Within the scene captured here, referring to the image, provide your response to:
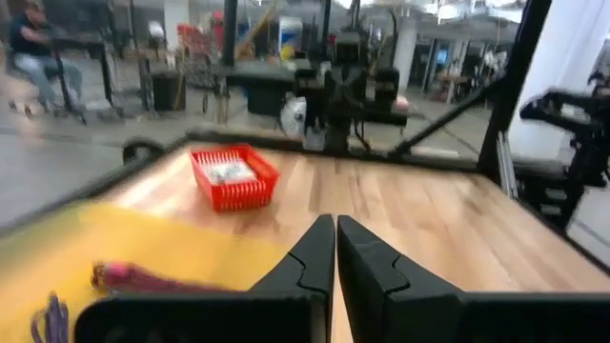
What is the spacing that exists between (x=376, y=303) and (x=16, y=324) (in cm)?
33.4

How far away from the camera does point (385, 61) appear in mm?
544

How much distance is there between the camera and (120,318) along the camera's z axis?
3.5cm

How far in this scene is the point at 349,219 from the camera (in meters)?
0.10

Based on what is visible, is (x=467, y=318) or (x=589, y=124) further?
(x=589, y=124)

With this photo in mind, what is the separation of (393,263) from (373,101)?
0.54 metres

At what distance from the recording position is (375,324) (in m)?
0.06

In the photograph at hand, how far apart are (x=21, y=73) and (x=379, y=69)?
4033 millimetres

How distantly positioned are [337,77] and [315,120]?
0.539 feet

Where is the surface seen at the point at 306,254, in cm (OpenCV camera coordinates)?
(0.0, 1.9, 7.4)

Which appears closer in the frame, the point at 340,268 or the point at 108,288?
the point at 340,268

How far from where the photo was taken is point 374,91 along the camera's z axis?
564 mm

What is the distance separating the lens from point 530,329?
0.04 meters

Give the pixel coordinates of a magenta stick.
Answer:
(134, 279)

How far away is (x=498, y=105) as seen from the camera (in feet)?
2.24

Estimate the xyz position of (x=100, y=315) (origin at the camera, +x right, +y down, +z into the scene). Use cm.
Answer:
(-2.4, 1.6, 3.5)

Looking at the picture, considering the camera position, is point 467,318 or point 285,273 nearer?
point 467,318

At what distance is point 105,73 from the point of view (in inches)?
135.68
